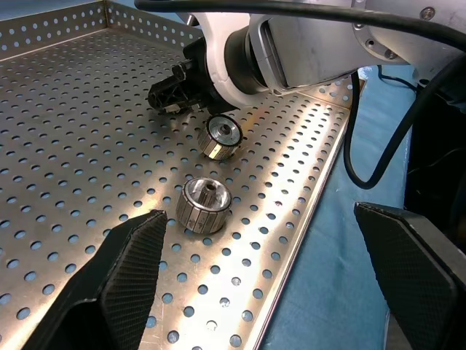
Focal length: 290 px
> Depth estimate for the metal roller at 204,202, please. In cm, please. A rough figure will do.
Roughly 21 cm.
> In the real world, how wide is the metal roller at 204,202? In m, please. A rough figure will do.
Roughly 0.04 m.
